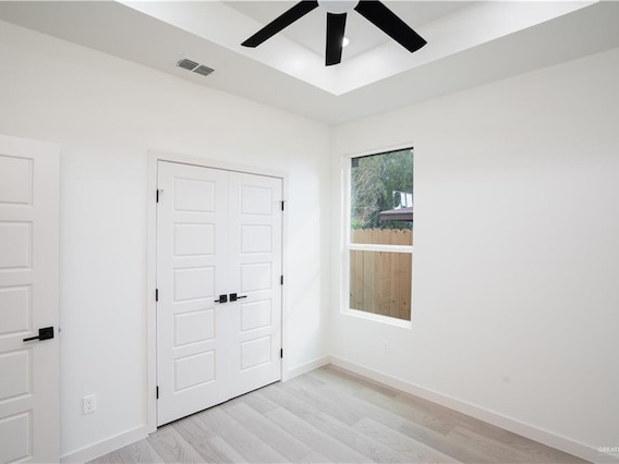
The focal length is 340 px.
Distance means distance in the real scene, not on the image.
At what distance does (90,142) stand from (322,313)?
286cm

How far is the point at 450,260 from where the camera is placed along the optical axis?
3085 millimetres

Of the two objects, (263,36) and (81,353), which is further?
(81,353)

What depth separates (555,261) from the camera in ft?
8.30

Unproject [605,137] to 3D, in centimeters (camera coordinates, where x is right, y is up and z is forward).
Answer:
(204, 65, 232)

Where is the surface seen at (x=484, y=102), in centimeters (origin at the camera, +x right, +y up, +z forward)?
(149, 110, 287)

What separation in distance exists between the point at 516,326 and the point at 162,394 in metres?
2.88

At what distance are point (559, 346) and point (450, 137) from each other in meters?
1.90

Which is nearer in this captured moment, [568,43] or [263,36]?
[263,36]

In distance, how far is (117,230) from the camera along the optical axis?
249 cm

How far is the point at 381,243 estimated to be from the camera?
370 centimetres

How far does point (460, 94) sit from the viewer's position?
3003 mm

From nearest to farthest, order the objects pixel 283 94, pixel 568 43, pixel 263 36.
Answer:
pixel 263 36 → pixel 568 43 → pixel 283 94

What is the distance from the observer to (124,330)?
2.53m

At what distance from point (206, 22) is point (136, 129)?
36.6 inches

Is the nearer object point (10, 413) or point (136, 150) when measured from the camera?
point (10, 413)

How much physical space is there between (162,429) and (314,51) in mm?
3370

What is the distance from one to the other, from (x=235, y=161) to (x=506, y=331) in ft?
9.05

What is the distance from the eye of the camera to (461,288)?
3.01m

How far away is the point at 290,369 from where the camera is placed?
12.0 ft

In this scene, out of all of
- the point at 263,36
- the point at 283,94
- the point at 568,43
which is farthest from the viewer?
the point at 283,94

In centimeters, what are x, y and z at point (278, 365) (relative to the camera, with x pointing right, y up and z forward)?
(-33, -140, 356)

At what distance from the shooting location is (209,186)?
2.97m
